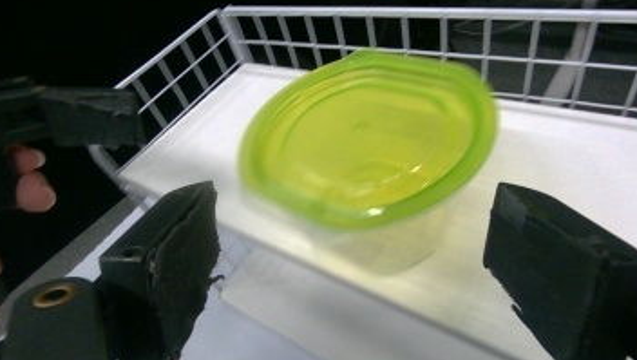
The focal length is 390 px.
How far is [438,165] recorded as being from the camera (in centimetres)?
15.5

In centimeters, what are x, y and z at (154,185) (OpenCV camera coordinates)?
(-11.3, 0.4, 27.0)

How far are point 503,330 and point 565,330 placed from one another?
3.72 inches

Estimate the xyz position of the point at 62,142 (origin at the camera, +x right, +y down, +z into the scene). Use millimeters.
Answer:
(-115, -17, 174)

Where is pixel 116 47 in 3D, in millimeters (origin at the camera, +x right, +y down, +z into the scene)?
(-438, -287, 849)

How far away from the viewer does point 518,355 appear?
15.1 cm

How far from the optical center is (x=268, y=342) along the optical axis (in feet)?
1.252

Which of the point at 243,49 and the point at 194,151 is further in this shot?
the point at 243,49

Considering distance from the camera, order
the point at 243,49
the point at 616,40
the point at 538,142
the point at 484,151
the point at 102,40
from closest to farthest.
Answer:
the point at 484,151, the point at 538,142, the point at 243,49, the point at 102,40, the point at 616,40

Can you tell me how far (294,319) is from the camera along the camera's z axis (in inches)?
14.94

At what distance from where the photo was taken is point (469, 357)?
319 millimetres

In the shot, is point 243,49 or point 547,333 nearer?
point 547,333

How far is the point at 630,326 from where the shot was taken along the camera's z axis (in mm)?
67

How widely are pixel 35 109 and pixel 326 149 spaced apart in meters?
0.127

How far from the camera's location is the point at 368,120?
0.183m

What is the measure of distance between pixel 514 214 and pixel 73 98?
17.1cm

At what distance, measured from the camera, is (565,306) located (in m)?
0.073

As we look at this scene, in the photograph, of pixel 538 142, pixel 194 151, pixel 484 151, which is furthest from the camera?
pixel 194 151

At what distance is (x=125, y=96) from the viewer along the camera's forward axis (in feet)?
0.546

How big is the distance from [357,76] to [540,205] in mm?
130

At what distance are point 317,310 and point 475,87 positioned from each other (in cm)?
27.8

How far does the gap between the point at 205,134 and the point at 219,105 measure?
0.116ft

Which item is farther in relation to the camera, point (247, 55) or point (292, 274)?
point (292, 274)
